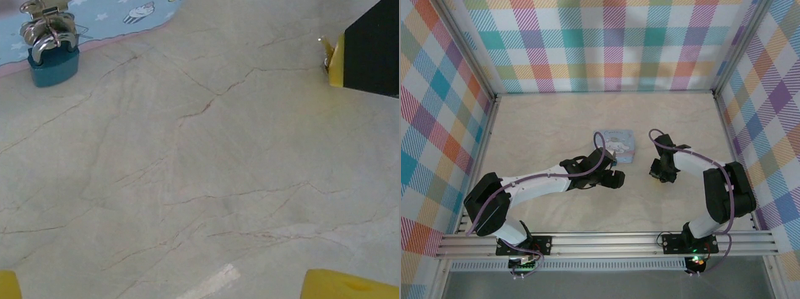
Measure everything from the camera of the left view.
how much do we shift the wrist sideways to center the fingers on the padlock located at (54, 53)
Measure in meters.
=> Left: 0.049 meters
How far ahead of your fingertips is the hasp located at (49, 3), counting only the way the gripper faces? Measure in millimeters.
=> 68 millimeters
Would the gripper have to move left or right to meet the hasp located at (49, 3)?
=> Left
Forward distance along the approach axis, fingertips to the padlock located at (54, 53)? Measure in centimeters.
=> 9.4 centimeters
